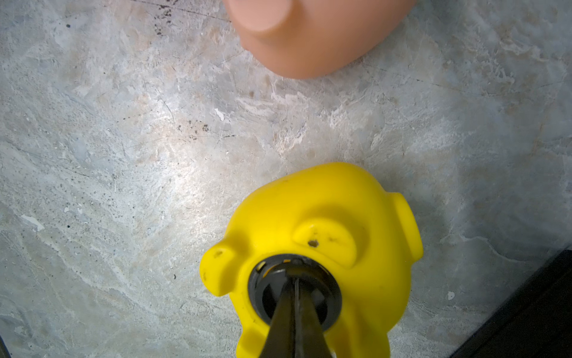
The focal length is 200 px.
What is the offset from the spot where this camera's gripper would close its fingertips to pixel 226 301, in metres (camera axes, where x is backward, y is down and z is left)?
(-0.113, 0.070, 0.068)

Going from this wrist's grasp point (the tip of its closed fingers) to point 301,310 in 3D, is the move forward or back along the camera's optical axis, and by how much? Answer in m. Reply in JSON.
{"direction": "back", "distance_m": 0.020}

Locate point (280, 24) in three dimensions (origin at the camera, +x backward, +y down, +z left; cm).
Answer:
(-8.9, -6.3, 0.5)

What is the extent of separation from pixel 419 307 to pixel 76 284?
353 millimetres

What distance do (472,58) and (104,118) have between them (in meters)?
0.33

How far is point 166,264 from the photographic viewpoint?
0.20 meters

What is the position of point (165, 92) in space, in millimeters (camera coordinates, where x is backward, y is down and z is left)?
(-178, -70, 112)

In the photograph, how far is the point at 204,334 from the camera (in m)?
0.21

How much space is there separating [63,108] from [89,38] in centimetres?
6.3

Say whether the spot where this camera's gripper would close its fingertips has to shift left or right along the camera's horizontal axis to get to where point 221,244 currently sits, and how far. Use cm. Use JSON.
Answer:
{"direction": "left", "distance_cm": 3.2}

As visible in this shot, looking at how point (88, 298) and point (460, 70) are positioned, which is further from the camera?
point (88, 298)

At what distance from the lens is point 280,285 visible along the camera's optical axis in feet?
0.29

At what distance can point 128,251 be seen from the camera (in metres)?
0.20

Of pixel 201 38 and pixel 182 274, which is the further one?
pixel 182 274

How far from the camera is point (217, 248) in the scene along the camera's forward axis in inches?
3.58

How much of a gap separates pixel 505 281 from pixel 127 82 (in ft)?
1.33

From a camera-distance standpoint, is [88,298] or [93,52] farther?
[88,298]

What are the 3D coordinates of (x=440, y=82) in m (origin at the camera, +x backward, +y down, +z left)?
(-0.178, -0.077, -0.132)

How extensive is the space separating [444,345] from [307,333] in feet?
0.81

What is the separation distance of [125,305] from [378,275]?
0.841 feet

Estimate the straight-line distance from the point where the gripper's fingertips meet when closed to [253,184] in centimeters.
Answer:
11.0

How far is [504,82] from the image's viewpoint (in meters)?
0.18

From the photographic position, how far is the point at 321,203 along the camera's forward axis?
3.63 inches

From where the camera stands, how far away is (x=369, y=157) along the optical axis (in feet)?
0.61

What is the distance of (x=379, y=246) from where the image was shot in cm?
8.9
